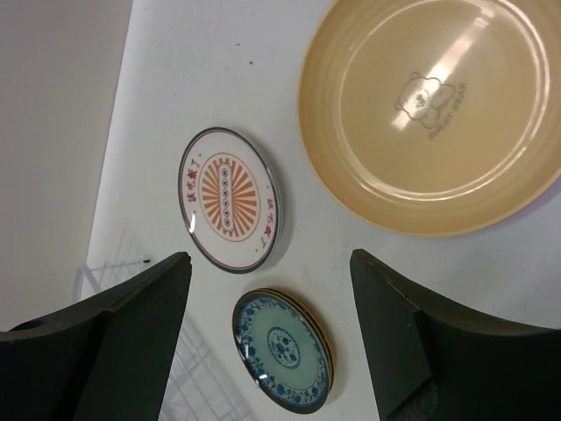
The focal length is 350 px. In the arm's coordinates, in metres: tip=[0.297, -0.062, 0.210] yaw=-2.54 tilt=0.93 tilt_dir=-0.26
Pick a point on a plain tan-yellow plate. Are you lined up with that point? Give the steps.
Plain tan-yellow plate: at (429, 100)
Going straight down, the gripper lands at: (416, 200)
Gap right in the picture ≈ 0.003 m
Gap up in the picture ≈ 0.075 m
Picture right, in the arm's axes = (cos(yaw), sin(yaw)) = (cos(-2.54), sin(-2.54)) = (-0.824, -0.566)
Picture up, in the arm's axes = (-sin(yaw), cos(yaw)) = (0.566, -0.824)
Move = gap right × picture right + gap up × picture up = 0.003 × (-0.824, -0.566) + 0.075 × (0.566, -0.824) = (0.040, -0.063) m
New position = tip + move = (0.297, -0.062) + (0.040, -0.063) = (0.337, -0.125) m
Distance to move = √(0.040² + (-0.063)²) = 0.075 m
Lined up (within 0.02 m)? 0.075 ≥ 0.02, so no
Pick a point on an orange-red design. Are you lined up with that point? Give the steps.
Orange-red design: at (229, 193)
Going straight down, the gripper lands at: (416, 200)
Gap right in the picture ≈ -0.227 m
Gap up in the picture ≈ -0.018 m (measured in the arm's xy plane; from this camera angle, the point appears above the landing spot)
Picture right, in the arm's axes = (cos(yaw), sin(yaw)) = (cos(-2.54), sin(-2.54)) = (-0.824, -0.566)
Picture up, in the arm's axes = (-sin(yaw), cos(yaw)) = (0.566, -0.824)
Move = gap right × picture right + gap up × picture up = -0.227 × (-0.824, -0.566) + (-0.018) × (0.566, -0.824) = (0.177, 0.143) m
New position = tip + move = (0.297, -0.062) + (0.177, 0.143) = (0.474, 0.081) m
Distance to move = √(0.177² + 0.143²) = 0.228 m
Lined up (within 0.02 m)? 0.228 ≥ 0.02, so no
